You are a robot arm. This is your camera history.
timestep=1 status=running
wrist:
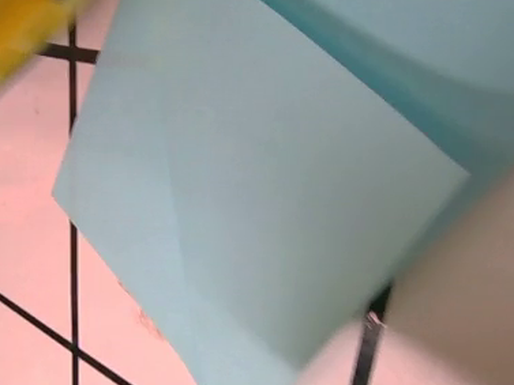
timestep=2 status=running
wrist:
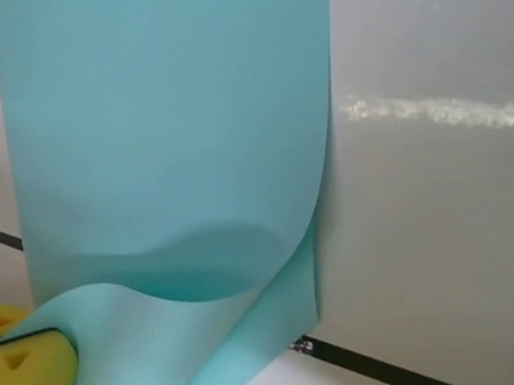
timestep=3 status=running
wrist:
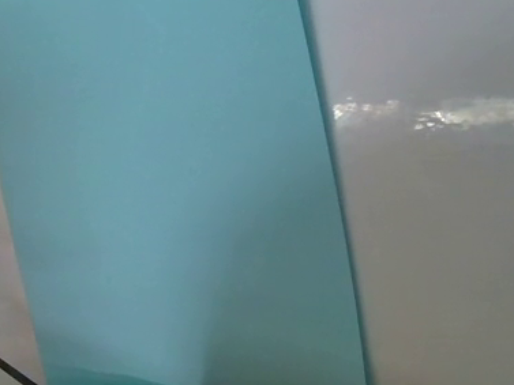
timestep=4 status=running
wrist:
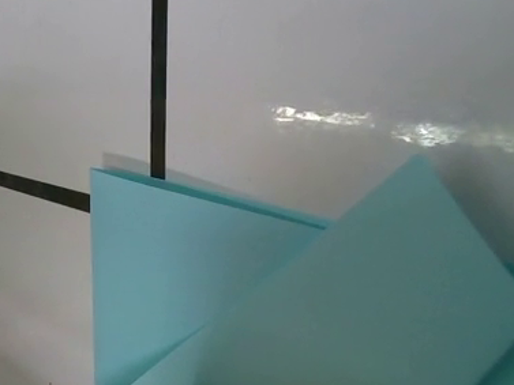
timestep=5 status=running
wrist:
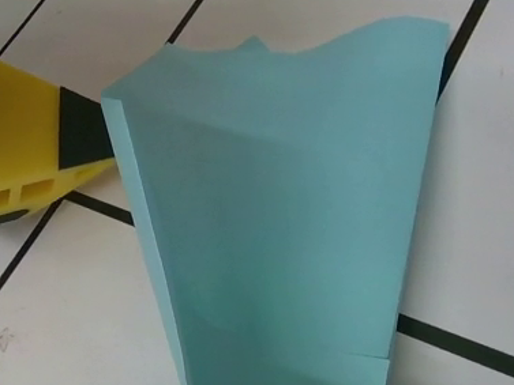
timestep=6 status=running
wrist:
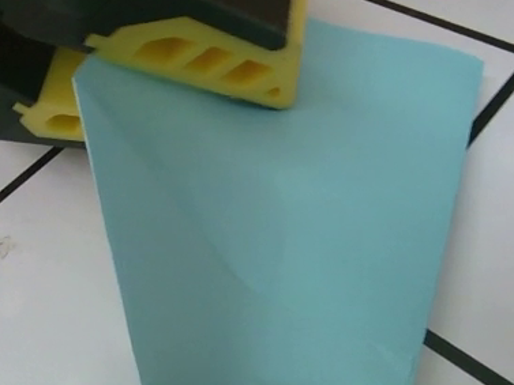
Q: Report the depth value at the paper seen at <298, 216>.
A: 5.4 inches.
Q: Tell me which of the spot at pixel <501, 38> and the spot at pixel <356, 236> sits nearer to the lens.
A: The spot at pixel <356, 236>.
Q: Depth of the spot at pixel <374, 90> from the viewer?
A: 6.4 inches.
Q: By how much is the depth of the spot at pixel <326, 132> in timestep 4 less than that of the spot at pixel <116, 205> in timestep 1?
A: 3.2 inches.
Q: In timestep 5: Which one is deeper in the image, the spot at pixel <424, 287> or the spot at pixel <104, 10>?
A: The spot at pixel <104, 10>.
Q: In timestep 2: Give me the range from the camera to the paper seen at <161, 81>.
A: 4.5 inches.
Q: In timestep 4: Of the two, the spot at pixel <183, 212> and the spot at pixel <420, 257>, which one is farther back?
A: The spot at pixel <183, 212>.
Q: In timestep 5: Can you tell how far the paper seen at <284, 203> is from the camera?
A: 5.5 inches.
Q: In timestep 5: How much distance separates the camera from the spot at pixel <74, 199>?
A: 6.8 inches.
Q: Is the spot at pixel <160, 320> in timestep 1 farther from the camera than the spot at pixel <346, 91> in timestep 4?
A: Yep.
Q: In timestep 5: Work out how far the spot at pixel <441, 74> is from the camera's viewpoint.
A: 5.9 inches.
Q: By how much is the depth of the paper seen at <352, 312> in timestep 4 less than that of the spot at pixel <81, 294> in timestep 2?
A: 2.3 inches.
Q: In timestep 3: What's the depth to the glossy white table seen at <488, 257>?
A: 2.3 inches.
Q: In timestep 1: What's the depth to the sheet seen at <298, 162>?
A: 4.6 inches.
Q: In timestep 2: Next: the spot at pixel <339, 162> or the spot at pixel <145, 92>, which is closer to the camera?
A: The spot at pixel <339, 162>.
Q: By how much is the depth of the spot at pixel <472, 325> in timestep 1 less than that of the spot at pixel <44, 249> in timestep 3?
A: 0.9 inches.
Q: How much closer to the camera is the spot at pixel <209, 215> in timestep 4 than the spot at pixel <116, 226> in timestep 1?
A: 2.7 inches.
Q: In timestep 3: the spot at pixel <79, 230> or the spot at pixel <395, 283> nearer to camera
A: The spot at pixel <395, 283>.
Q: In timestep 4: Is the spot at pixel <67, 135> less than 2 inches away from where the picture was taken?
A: Nope.
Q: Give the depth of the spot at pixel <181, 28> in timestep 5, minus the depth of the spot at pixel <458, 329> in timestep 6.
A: 3.0 inches.
